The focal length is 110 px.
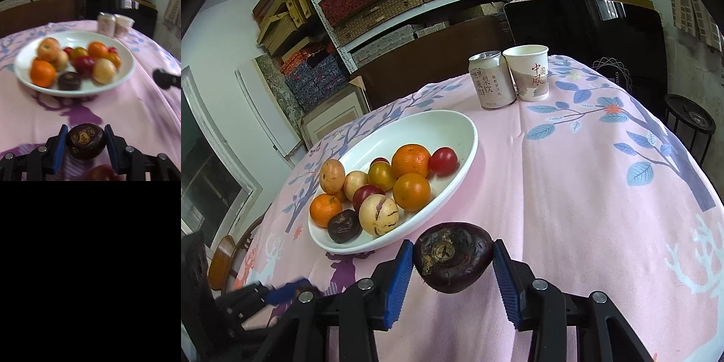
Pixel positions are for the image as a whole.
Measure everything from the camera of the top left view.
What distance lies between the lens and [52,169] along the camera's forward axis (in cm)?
5.6

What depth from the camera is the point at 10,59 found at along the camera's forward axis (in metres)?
0.251

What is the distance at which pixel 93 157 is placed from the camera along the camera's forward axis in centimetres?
9.7

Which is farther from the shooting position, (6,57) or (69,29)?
(69,29)

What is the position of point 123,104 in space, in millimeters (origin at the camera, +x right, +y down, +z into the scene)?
(57, 23, 186)

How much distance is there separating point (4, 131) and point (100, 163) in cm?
14.7

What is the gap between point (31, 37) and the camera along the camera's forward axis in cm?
34.8

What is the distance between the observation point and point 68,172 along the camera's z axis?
0.352 ft

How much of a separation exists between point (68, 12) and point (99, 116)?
3.575ft

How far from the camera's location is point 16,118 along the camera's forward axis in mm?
145

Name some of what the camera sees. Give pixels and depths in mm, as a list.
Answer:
- white plate (128, 59): 233 mm
- pink printed tablecloth (4, 111): 150 mm
- orange (42, 73): 154 mm
- dark purple-brown fruit (86, 140): 97 mm

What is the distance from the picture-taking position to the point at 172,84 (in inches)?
5.23

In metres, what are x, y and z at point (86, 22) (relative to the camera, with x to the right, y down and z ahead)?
(-0.016, -0.348, 0.503)

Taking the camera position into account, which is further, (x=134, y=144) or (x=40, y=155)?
(x=134, y=144)

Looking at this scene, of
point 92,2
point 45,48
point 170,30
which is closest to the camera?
point 45,48

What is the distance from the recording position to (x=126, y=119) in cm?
16.6

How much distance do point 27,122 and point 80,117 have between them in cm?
8.0

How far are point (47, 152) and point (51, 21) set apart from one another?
1.127 meters
